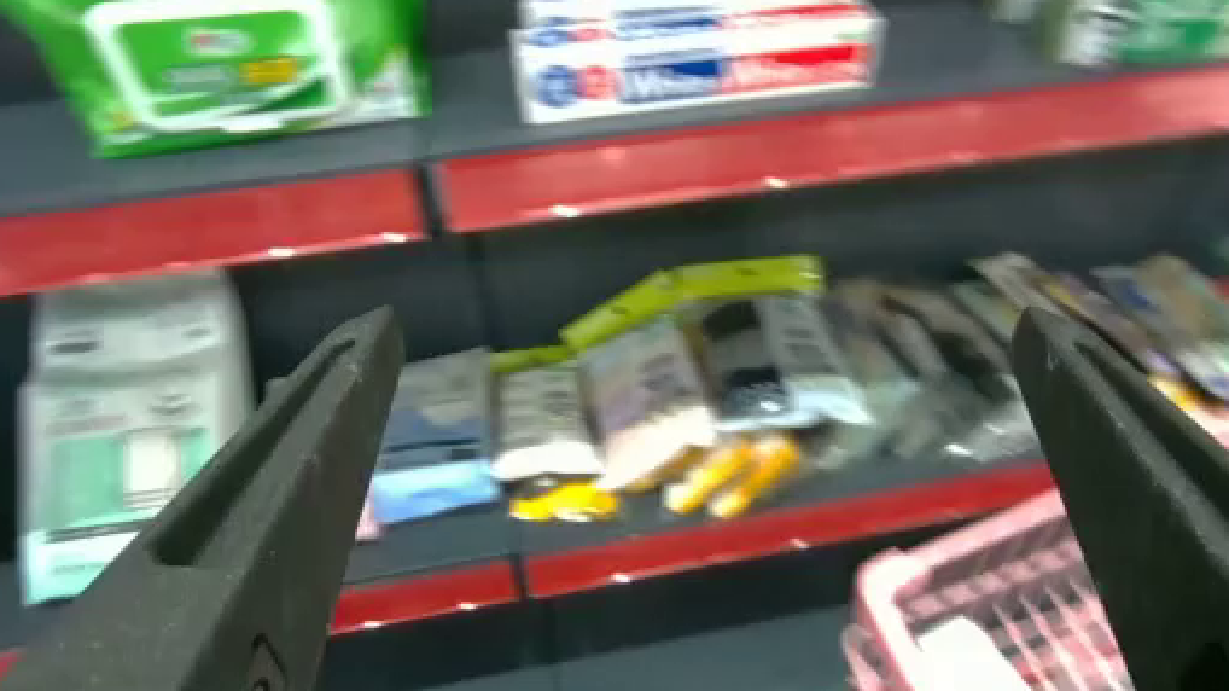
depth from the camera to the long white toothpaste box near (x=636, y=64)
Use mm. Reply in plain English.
The distance from the camera to the long white toothpaste box near (x=636, y=64) is 473mm.
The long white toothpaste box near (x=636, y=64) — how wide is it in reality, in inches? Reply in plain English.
The physical width of the long white toothpaste box near (x=636, y=64) comes out to 2.0in.
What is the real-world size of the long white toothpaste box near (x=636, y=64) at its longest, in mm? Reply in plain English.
A ruler laid along the long white toothpaste box near (x=636, y=64) would read about 224mm.
